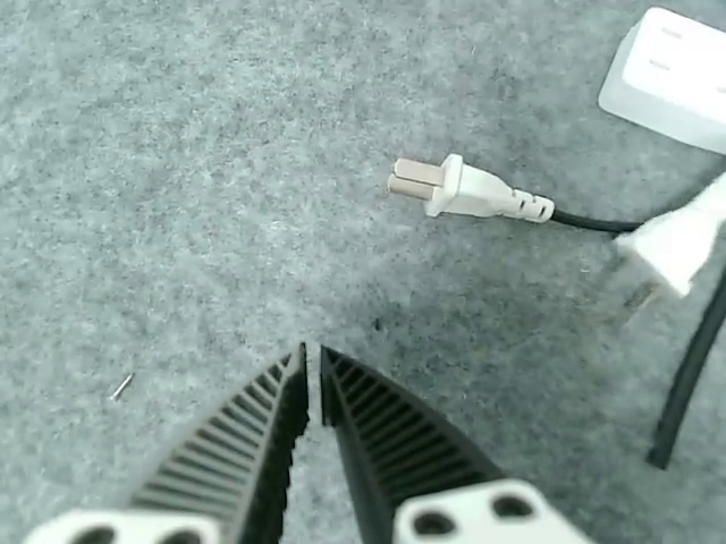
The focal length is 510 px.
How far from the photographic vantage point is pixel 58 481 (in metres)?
0.16

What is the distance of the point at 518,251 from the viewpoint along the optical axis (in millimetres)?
170

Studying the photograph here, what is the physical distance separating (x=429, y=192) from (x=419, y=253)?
0.074 ft

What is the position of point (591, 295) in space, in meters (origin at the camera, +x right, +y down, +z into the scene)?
(0.074, 0.007, 0.166)

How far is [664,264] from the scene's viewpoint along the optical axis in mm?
154

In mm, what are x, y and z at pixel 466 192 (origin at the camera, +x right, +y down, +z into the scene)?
(32, -24, 156)

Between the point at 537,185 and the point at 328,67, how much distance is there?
88 mm

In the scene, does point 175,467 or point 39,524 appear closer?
point 175,467

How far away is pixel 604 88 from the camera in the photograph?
175 millimetres

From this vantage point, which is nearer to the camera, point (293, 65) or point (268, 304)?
point (268, 304)

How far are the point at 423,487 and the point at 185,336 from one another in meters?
0.11

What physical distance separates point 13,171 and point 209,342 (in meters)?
0.10

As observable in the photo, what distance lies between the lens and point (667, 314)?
163 millimetres

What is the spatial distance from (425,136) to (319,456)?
0.11m

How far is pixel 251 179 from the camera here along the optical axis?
183 millimetres

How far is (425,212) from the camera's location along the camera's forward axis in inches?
6.89

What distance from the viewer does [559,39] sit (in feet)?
0.61

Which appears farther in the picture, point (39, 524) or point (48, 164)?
point (48, 164)

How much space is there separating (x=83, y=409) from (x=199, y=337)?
1.71 inches

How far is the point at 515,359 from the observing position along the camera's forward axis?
16.2 centimetres

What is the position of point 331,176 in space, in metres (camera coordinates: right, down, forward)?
(-0.011, -0.034, 0.181)

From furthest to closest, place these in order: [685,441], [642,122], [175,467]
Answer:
[642,122] → [685,441] → [175,467]

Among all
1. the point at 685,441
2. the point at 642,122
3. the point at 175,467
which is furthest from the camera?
the point at 642,122
